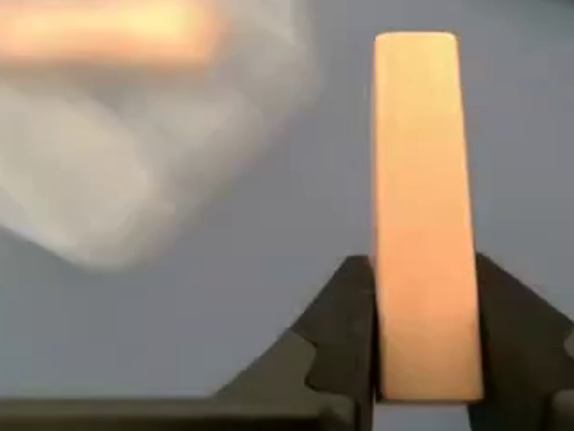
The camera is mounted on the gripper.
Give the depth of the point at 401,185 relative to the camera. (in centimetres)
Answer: approximately 9.0 centimetres
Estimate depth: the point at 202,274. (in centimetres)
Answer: approximately 19.3 centimetres
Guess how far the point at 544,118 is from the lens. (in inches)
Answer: approximately 7.1 inches
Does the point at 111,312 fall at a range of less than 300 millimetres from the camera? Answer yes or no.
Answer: yes
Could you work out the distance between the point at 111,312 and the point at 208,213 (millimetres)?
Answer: approximately 44 millimetres
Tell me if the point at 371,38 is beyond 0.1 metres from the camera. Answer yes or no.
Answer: yes
